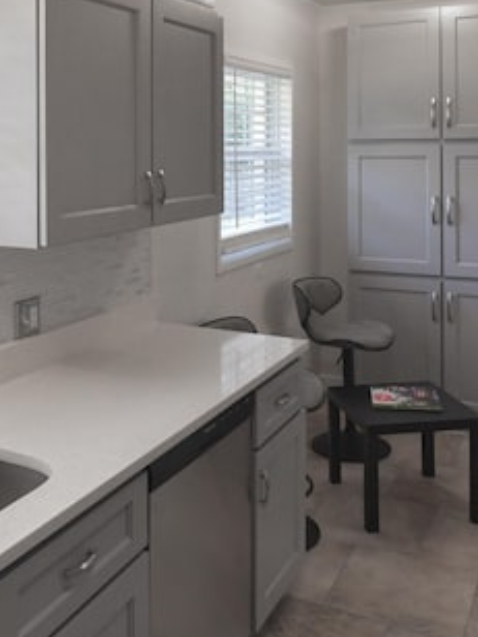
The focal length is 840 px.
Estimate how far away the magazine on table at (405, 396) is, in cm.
356.4
